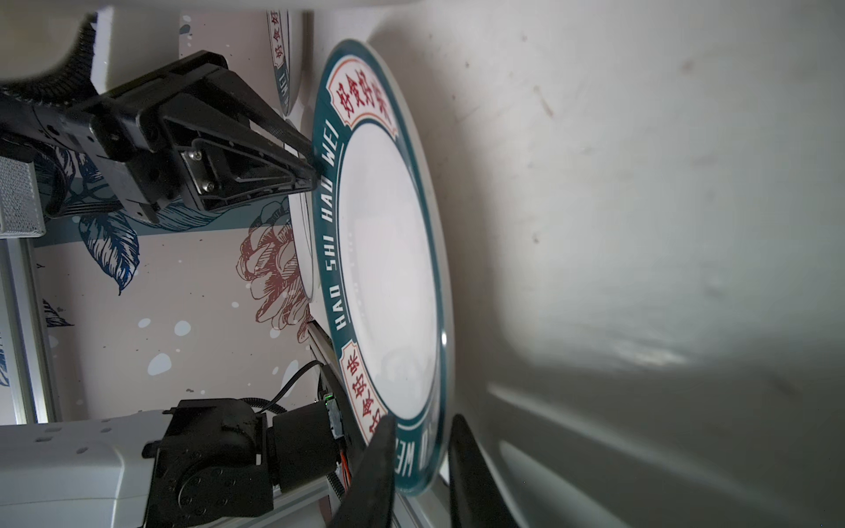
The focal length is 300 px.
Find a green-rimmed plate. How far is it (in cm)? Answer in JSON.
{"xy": [376, 218], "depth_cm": 13.8}
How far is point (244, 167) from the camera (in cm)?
19.3
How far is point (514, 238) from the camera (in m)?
0.065
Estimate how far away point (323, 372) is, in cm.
37.2
